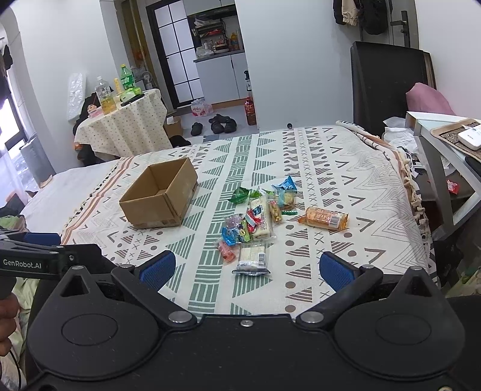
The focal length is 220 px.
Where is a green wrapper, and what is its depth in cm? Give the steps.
Position in the image: (240, 195)
Edges: (234, 204), (246, 188)
Size in the image = √((246 − 234)² + (204 − 188)²) = 20 px
Actual size ≈ 5.2 cm
Depth = focal length × actual size ÷ size in the image = 220 × 5.2 ÷ 20 = 57.2 cm
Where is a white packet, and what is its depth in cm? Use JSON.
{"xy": [252, 259], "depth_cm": 40.6}
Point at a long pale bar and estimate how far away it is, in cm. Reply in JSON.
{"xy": [261, 217], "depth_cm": 47.8}
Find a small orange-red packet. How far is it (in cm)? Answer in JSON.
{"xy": [226, 251], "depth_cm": 43.4}
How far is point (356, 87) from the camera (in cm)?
73.1
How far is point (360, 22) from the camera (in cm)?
92.3
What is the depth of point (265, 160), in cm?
73.2
